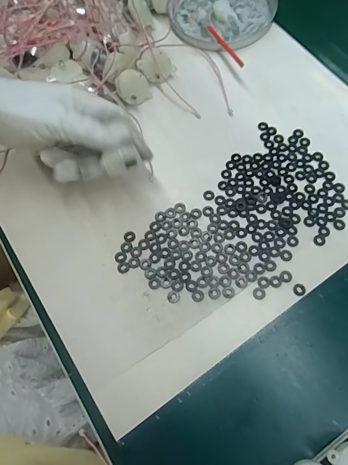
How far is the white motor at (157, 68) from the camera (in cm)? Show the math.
Endpoints: (143, 52), (170, 79)
Actual size ≈ 4.2 cm
Apparent size = √((170 - 143)² + (79 - 52)²) = 38 px
Focal length ≈ 340 px
Depth = focal length · actual size / apparent size = 340 · 4.2 / 38 = 37.6 cm
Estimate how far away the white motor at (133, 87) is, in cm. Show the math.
Endpoints: (122, 71), (142, 103)
Actual size ≈ 4.1 cm
Apparent size = √((142 - 122)² + (103 - 71)²) = 38 px
Depth = focal length · actual size / apparent size = 340 · 4.1 / 38 = 36.7 cm
